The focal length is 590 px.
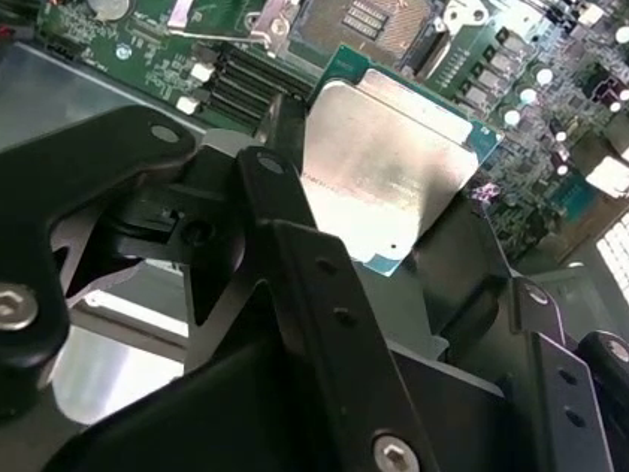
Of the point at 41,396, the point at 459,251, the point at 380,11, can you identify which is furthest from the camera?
the point at 380,11

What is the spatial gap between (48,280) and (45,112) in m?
0.23

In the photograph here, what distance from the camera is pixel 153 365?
0.42 metres

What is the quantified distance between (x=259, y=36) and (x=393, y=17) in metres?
0.07

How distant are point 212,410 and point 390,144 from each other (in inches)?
3.52

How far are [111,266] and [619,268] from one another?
27.0 cm

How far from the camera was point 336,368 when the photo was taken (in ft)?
0.23

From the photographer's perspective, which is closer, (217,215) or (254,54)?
(217,215)

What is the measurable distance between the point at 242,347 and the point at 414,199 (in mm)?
83

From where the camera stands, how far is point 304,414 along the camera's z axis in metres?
0.07

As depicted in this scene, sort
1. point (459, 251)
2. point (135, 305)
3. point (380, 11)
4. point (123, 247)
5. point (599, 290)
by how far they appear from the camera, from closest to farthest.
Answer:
1. point (123, 247)
2. point (459, 251)
3. point (135, 305)
4. point (380, 11)
5. point (599, 290)

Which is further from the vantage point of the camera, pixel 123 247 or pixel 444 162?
pixel 444 162

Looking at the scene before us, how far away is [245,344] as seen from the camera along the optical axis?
0.08 metres

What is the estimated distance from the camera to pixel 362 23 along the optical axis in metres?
0.28

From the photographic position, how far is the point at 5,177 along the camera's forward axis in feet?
0.26

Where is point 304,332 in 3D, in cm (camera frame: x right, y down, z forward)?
(-0.1, 1.2, 7.4)

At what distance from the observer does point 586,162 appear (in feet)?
1.01

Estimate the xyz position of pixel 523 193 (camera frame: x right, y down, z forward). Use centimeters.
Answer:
(12.2, -2.5, 34.2)

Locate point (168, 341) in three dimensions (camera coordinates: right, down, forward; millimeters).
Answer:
(-51, 37, 208)

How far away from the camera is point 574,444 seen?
0.08 metres

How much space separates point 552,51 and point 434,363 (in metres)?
0.25

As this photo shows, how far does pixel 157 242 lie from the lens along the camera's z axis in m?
0.10

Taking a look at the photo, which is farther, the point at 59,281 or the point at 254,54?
the point at 254,54
